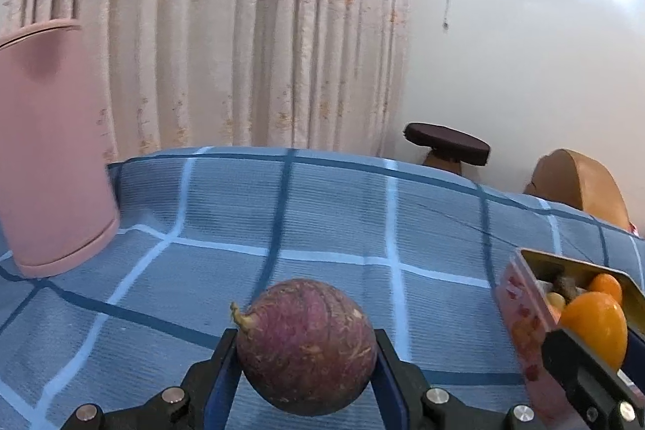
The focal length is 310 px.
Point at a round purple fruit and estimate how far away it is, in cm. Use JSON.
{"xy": [305, 345], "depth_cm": 8.4}
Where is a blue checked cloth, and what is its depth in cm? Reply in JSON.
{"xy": [180, 283], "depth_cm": 22.2}
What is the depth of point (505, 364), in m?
0.174
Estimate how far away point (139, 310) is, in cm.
19.4
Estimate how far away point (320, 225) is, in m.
0.274
